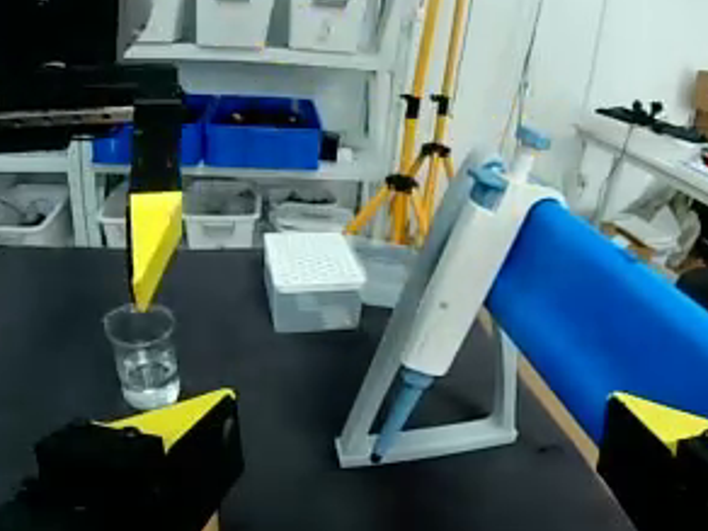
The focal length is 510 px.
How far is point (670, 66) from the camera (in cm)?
284.3
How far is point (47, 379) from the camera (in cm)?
39.2
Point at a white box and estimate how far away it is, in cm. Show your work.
Pixel: (313, 277)
Endpoints: (267, 283), (362, 283)
Apparent span = 362 - 267 = 95 px
Actual span ≈ 10.5 cm
Depth = focal length × actual span / apparent span = 510 × 10.5 / 95 = 56.4 cm
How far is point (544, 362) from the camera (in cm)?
22.4
